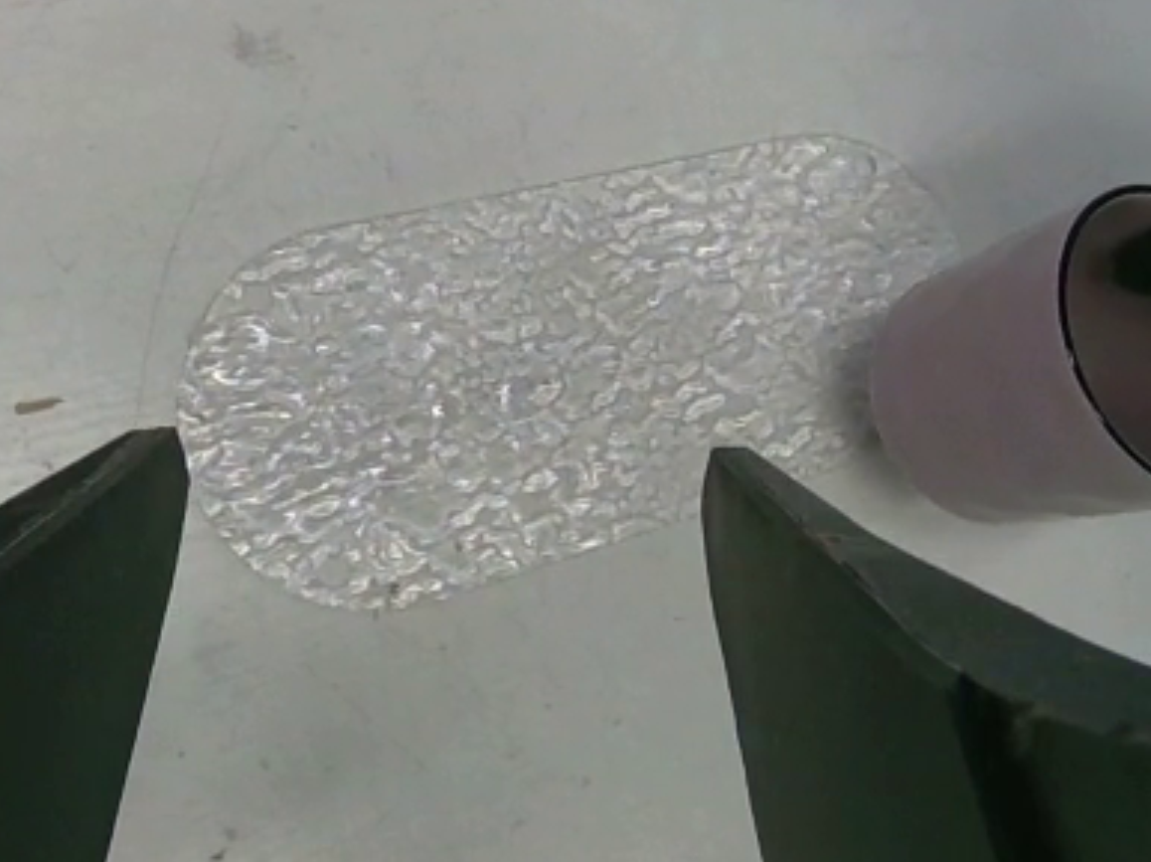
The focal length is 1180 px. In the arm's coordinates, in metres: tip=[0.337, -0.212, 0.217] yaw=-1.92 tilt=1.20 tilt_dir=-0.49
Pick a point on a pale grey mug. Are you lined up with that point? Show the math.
Pale grey mug: at (1042, 392)
Spot straight below the gripper: (230, 581)
Gap right in the image ≈ 0.195 m
Gap up in the image ≈ 0.050 m
Image right, in the arm's axes = (cos(yaw), sin(yaw)) = (cos(-1.92), sin(-1.92)) = (-0.342, -0.940)
Image up, in the arm's axes = (-sin(yaw), cos(yaw)) = (0.940, -0.342)
Move = gap right × image right + gap up × image up = 0.195 × (-0.342, -0.940) + 0.050 × (0.940, -0.342) = (-0.020, -0.200) m
New position = tip + move = (0.337, -0.212) + (-0.020, -0.200) = (0.317, -0.412) m
Length of the move = √((-0.020)² + (-0.200)²) = 0.201 m
Lined up (within 0.02 m)? 0.201 ≥ 0.02, so no
